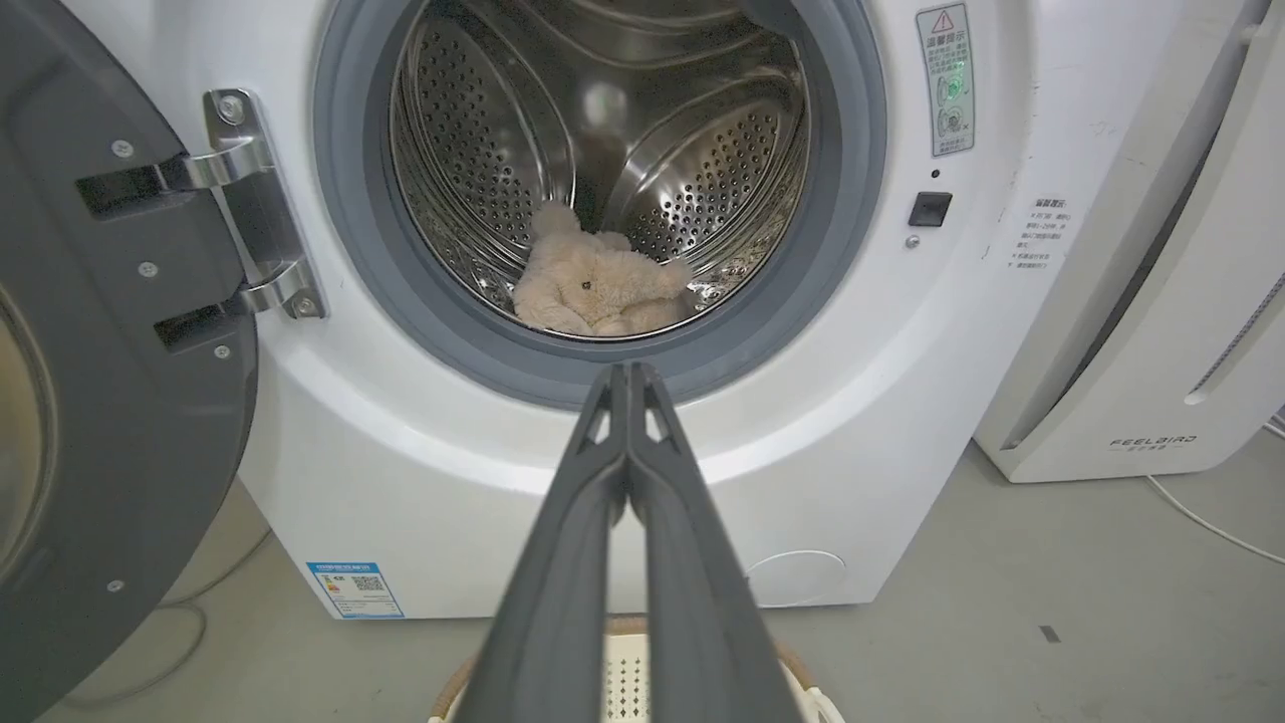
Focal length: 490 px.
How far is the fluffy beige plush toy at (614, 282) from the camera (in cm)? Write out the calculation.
Real size ≈ 16.6 cm
Endpoints: (529, 260), (688, 301)
Size in pixels = sqrt((688 - 529)^2 + (301 - 260)^2) = 164 px
Depth = focal length * real size / size in pixels = 490 * 16.6 / 164 = 49.6 cm
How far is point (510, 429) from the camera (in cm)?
40.5
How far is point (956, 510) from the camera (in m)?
0.701
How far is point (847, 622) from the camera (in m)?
0.568
